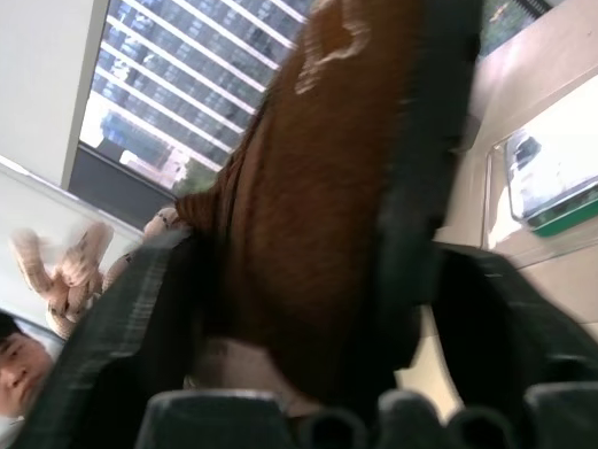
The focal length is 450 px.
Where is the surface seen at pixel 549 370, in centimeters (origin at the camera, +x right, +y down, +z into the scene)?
(3.5, 2.0, 6.5)

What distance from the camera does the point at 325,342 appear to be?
78mm

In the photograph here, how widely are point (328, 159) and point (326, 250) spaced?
0.016 metres

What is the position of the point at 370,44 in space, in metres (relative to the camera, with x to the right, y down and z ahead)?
(0.012, -0.031, 0.078)

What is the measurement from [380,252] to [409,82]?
28mm

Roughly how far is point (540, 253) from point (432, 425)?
35.0cm

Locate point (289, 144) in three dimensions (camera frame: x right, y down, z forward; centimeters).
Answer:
(-0.2, -1.4, 8.2)

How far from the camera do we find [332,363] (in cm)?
7.9

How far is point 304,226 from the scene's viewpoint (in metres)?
0.079

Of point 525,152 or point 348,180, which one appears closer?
point 348,180

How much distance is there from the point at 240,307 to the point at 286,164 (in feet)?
0.096

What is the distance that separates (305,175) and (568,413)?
0.166 feet

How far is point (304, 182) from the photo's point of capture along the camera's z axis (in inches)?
3.14

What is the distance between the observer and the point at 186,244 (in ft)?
0.292

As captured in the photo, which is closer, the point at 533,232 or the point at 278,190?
the point at 278,190

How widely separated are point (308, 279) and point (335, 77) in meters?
0.035

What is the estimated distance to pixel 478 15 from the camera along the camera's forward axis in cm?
7.5

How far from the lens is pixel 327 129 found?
0.079m

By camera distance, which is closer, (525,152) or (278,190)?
(278,190)

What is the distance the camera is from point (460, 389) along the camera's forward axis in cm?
8.2

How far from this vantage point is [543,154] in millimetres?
392
